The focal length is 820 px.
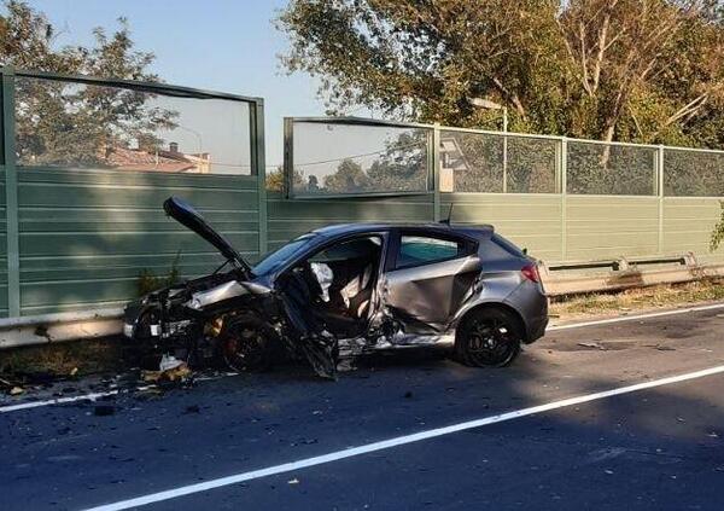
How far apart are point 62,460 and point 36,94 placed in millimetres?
4889

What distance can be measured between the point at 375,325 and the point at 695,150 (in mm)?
12758

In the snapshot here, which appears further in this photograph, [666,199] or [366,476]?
[666,199]

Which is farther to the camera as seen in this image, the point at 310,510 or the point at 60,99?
the point at 60,99

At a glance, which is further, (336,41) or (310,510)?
(336,41)

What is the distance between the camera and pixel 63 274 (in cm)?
930

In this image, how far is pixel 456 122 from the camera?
886 inches

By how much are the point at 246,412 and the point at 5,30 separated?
22.6 metres

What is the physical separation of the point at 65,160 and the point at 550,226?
8.75 meters

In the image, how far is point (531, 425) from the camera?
633 centimetres

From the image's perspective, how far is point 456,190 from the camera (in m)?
13.5

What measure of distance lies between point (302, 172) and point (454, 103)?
1157 centimetres

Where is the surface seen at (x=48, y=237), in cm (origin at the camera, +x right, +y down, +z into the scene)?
(-350, -20, 918)

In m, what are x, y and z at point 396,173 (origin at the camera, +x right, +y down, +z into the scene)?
(0.53, -1.26, 12.60)

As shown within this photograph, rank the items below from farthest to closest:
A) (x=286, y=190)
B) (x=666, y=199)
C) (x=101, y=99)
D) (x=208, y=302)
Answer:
(x=666, y=199), (x=286, y=190), (x=101, y=99), (x=208, y=302)

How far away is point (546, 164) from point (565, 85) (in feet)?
24.2

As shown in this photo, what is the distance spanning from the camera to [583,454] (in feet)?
18.2

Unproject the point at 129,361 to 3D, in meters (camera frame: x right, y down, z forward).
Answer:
(-2.51, 1.15, 8.88)

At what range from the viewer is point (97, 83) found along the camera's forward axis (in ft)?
31.1

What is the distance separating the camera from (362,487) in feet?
16.1

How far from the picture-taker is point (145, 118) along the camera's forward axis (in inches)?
389

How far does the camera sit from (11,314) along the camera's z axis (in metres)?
8.85

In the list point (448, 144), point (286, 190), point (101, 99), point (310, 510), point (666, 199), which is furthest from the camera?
point (666, 199)
